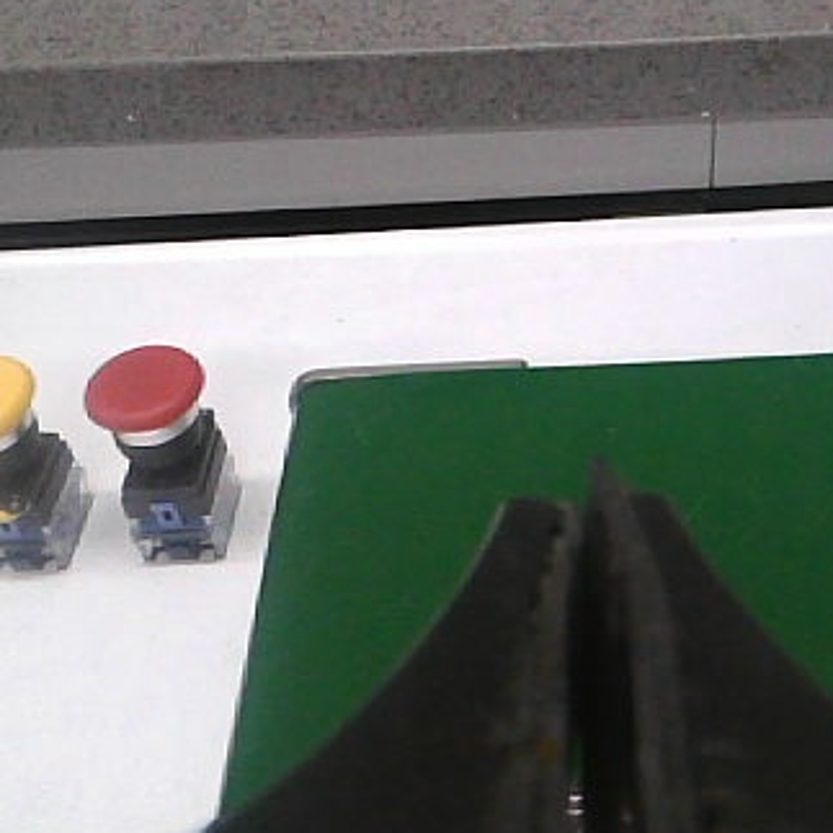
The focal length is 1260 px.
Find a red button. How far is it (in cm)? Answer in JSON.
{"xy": [145, 385], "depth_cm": 41.9}
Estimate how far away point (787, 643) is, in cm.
34.6
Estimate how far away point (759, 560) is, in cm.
36.6
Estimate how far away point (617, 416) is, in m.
0.411
